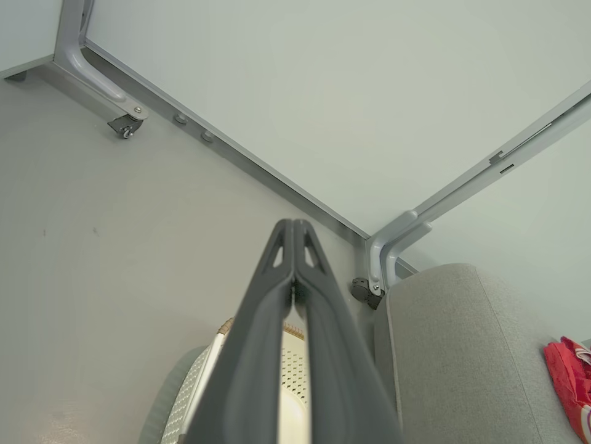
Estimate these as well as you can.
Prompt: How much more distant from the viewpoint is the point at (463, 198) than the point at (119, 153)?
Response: 180 millimeters

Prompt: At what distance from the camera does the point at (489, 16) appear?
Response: 620 millimeters

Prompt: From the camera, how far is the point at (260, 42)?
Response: 704 millimeters

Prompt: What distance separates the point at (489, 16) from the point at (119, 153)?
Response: 858 millimeters

